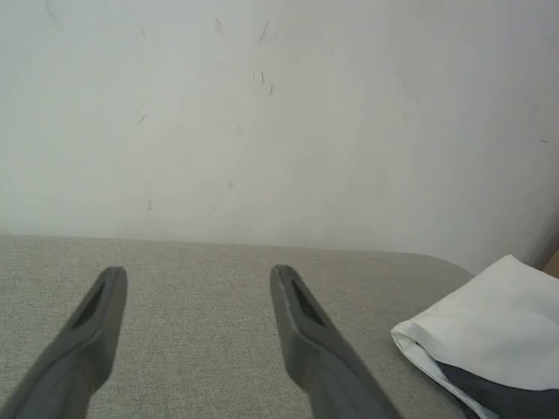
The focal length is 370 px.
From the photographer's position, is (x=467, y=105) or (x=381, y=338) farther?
(x=467, y=105)

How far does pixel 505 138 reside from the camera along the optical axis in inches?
31.83

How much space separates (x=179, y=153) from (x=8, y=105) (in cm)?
22.8

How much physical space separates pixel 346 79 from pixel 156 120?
294 mm

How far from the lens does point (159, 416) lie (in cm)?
21.2

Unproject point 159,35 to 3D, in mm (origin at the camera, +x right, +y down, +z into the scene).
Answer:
(-148, -217, 445)

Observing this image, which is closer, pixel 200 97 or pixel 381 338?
pixel 381 338

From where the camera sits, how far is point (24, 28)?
376 mm

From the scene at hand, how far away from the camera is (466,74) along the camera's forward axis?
0.69 m

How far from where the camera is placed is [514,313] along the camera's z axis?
13.83 inches

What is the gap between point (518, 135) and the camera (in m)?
0.82

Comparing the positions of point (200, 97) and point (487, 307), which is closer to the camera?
point (487, 307)

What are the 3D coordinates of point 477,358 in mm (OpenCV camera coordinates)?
(166, 126, 334)

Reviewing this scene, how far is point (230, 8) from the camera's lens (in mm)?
469

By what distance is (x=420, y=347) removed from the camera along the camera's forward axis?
1.176ft

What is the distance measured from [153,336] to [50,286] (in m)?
0.11

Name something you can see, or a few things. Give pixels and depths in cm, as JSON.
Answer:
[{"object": "garment", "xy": [522, 322], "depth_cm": 34.4}, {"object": "white wall", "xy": [185, 97], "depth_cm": 49.5}]

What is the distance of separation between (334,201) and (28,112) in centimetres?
50.9
